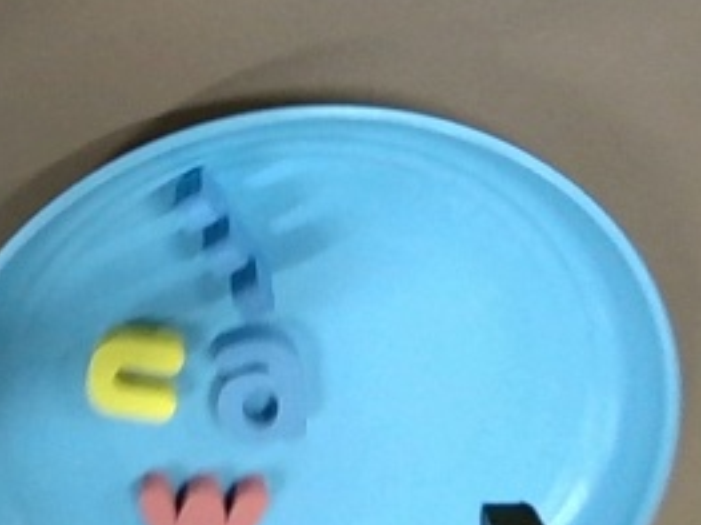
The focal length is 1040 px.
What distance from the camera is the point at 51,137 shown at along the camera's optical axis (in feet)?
0.80

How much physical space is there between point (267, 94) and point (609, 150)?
0.09 m

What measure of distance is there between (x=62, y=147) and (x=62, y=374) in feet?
0.20

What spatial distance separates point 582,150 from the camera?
0.896 feet

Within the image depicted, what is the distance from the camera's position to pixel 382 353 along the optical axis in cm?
28.7

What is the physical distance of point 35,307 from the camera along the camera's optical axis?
255 millimetres

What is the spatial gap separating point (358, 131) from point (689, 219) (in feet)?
0.33

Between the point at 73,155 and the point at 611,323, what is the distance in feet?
0.48

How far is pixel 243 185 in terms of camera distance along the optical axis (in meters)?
0.26

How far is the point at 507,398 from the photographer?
299mm

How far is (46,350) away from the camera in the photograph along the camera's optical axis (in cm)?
26.3

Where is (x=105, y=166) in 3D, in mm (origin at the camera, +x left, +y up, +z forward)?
(61, 24, 251)

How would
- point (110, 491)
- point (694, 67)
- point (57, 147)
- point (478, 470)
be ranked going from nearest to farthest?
point (57, 147), point (694, 67), point (110, 491), point (478, 470)

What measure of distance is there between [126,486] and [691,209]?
172 mm

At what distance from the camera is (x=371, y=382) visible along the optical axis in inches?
11.42

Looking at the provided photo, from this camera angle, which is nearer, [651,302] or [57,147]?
[57,147]

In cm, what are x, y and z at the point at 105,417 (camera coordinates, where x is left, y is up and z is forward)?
(6.6, -4.1, 27.8)

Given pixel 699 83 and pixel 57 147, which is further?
pixel 699 83

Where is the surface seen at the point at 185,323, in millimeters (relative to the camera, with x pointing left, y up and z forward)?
(44, -16, 271)

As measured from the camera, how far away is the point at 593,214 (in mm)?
258

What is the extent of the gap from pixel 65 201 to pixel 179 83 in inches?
1.58

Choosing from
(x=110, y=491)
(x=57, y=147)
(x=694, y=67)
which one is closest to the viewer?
(x=57, y=147)
